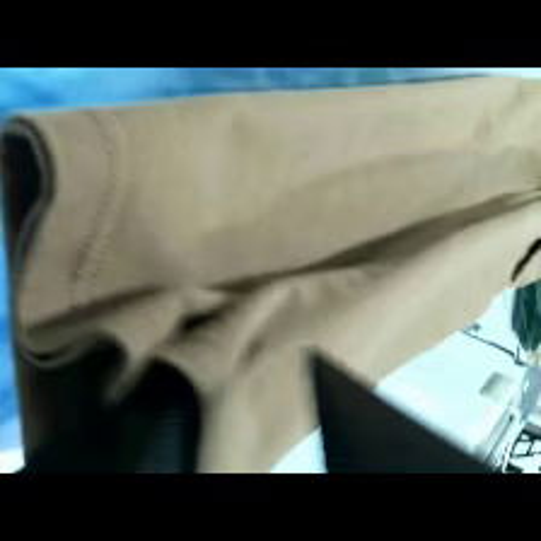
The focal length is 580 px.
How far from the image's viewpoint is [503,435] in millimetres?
888

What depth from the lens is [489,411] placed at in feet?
2.637

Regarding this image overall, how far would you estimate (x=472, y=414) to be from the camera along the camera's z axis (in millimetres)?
760
